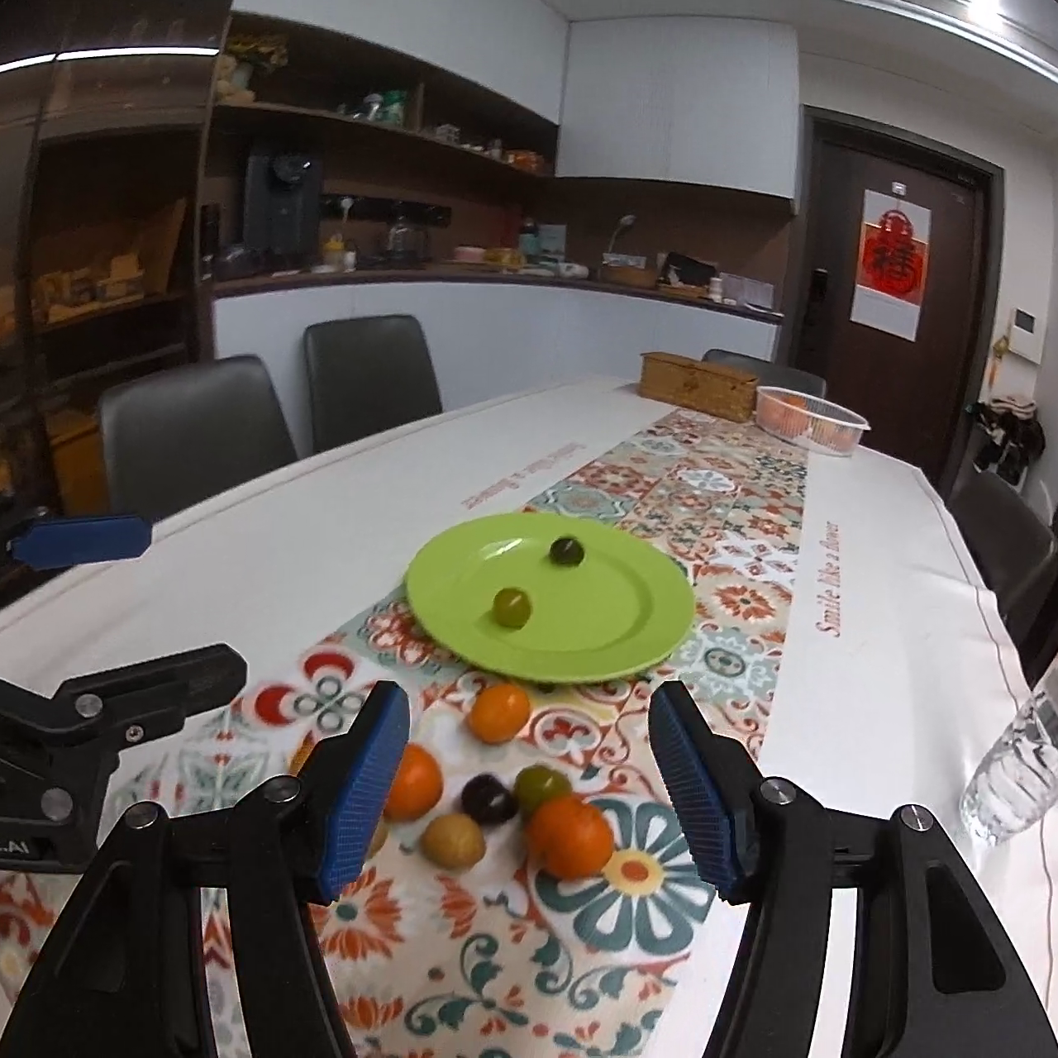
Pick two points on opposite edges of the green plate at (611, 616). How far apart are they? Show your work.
True size ~ 21.5 cm
Edges: (409, 598), (693, 598)
Size in pixels = 693 - 409 = 284 px
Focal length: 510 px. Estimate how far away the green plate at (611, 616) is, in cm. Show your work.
Depth = focal length * true size / size in pixels = 510 * 21.5 / 284 = 38.6 cm
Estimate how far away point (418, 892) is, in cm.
19.2
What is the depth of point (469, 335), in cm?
153.7
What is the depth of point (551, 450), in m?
0.71
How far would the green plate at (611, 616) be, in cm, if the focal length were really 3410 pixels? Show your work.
Depth = focal length * true size / size in pixels = 3410 * 21.5 / 284 = 258.2 cm
